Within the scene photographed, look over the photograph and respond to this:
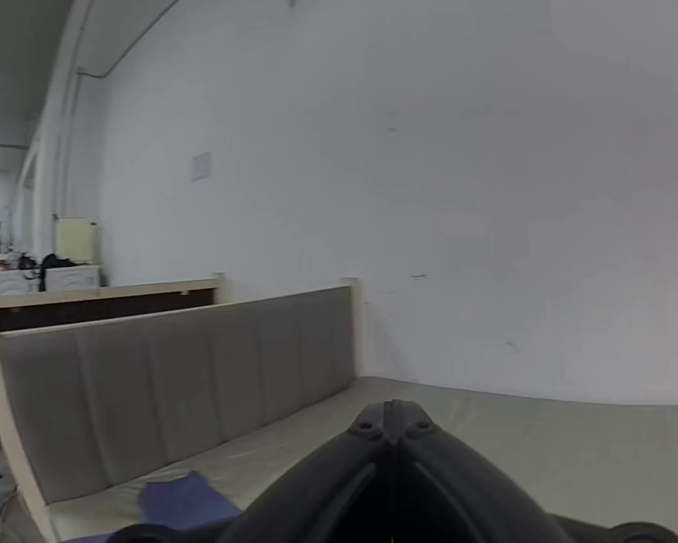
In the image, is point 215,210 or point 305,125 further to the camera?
point 215,210

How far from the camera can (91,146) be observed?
3.53 m

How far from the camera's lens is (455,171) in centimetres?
112.5

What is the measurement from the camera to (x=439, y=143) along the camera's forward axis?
1152 millimetres

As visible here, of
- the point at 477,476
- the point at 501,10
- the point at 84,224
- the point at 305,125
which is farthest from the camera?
the point at 84,224

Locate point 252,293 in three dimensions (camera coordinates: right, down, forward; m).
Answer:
(-0.435, 0.110, 1.786)

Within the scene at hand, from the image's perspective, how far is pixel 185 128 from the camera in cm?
214.3

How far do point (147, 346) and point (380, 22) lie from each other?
1425 millimetres

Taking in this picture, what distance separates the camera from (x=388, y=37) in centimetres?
123.7

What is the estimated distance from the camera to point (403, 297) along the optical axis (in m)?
1.28

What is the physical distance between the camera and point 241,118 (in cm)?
177.6

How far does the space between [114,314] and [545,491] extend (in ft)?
5.50

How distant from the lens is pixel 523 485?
1.910 feet

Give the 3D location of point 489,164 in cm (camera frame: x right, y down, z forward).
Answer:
(48.0, -34.5, 105.2)

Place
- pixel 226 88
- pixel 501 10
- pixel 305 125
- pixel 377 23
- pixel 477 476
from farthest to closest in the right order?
1. pixel 226 88
2. pixel 305 125
3. pixel 377 23
4. pixel 501 10
5. pixel 477 476

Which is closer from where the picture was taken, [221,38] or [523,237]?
[523,237]

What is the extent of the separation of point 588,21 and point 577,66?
18.4 centimetres

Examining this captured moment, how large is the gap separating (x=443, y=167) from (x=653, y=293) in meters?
0.80

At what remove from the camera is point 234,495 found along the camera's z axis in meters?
0.64

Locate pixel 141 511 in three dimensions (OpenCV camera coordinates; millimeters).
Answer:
(-406, 469, 548)

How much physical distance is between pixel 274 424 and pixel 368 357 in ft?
1.68

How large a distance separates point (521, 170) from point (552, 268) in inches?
12.62

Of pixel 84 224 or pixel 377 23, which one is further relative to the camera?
pixel 84 224
